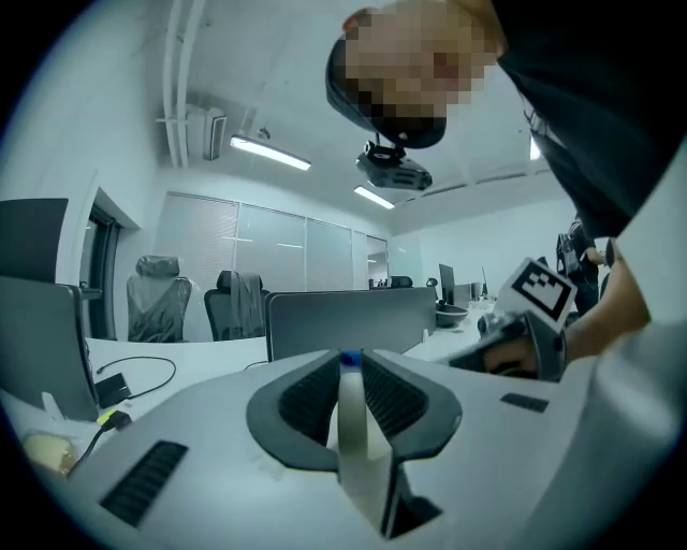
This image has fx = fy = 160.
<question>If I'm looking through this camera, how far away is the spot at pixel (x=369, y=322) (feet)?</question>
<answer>1.5</answer>
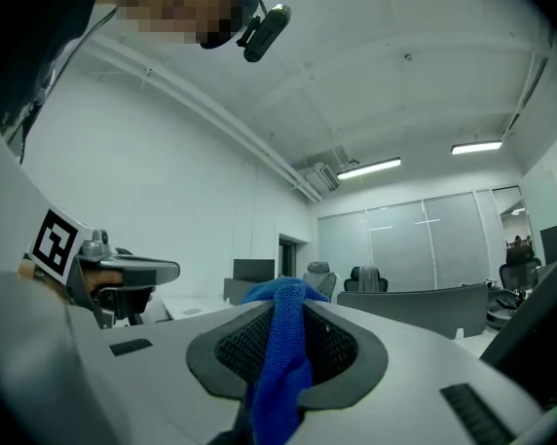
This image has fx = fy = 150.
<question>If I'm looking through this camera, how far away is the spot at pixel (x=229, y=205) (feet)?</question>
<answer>6.4</answer>
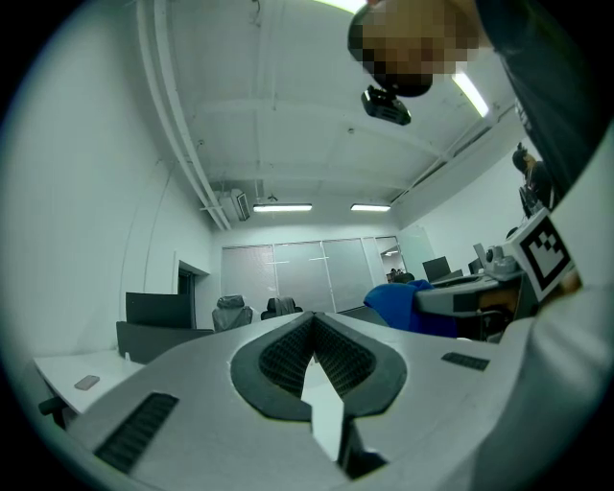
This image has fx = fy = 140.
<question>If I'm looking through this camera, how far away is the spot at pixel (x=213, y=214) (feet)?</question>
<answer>8.1</answer>
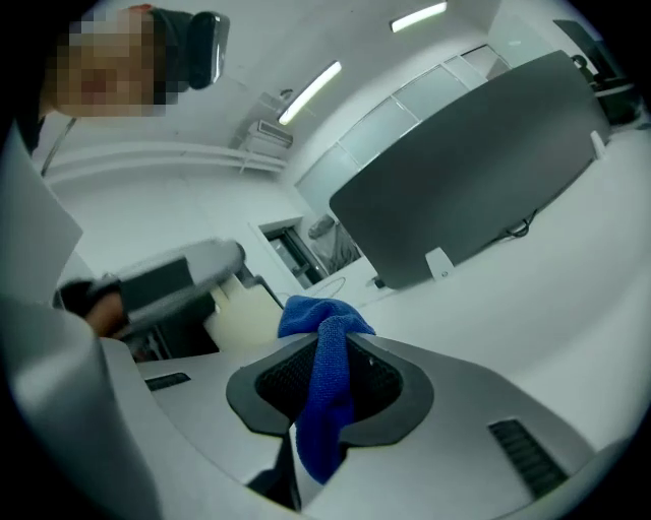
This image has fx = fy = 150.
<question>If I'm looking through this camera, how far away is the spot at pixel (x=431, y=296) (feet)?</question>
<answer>0.8</answer>
